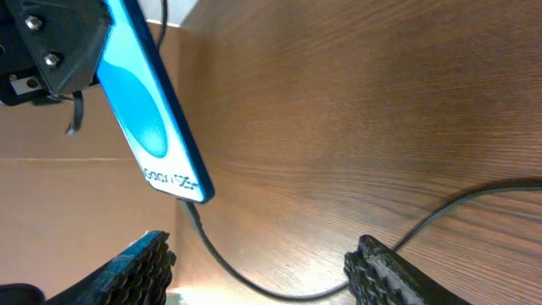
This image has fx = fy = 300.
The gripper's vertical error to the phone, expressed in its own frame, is 38 millimetres up.
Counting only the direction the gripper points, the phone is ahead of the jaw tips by 78 millimetres.
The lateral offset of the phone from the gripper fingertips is 67 millimetres left.
